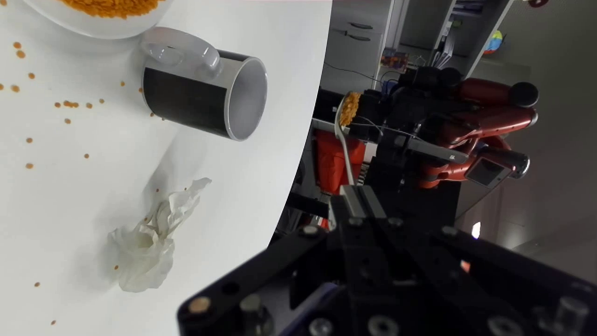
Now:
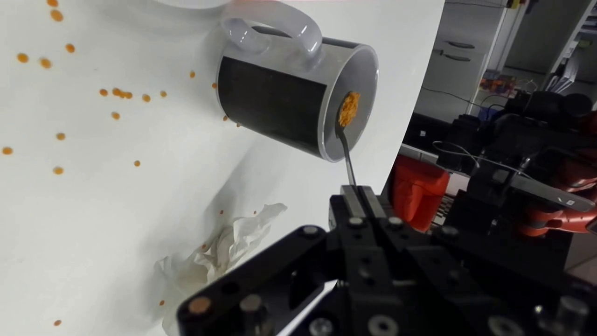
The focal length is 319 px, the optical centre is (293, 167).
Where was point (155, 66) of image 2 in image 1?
[93, 81]
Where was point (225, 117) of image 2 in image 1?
[151, 114]
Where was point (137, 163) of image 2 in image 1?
[86, 156]
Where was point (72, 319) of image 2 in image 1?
[47, 282]
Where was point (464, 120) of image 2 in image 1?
[369, 95]
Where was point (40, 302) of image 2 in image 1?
[23, 268]
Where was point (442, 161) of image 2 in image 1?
[353, 132]
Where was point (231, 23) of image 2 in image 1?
[149, 45]
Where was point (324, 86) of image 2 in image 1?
[225, 89]
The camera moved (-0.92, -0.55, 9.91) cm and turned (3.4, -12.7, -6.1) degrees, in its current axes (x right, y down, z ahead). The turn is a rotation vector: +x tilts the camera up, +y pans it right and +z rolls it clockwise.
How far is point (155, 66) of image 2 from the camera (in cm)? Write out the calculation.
In image 1: (93, 81)
Lens distortion: small
Without the rotation = (93, 81) rotated by (-3.4, 12.7, 6.1) degrees = (190, 94)
Shift in x = 190 − 155 = 35 px
Pixels from centre = 190 − 293 = -103 px
Depth = (focal length × move right − pixels from centre × move ahead) ÷ shift = (319 × (-0.92) − (-103) × 9.91) ÷ 35 = (-293.48 − (-1020.73)) ÷ 35 = 727.25 ÷ 35 = 20.8 cm
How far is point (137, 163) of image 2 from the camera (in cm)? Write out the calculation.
In image 1: (86, 156)
Lens distortion: small
Without the rotation = (86, 156) rotated by (-3.4, 12.7, 6.1) degrees = (176, 159)
Shift in x = 176 − 137 = 39 px
Pixels from centre = 176 − 293 = -117 px
Depth = (focal length × move right − pixels from centre × move ahead) ÷ shift = (319 × (-0.92) − (-117) × 9.91) ÷ 39 = (-293.48 − (-1159.47)) ÷ 39 = 865.99 ÷ 39 = 22.2 cm
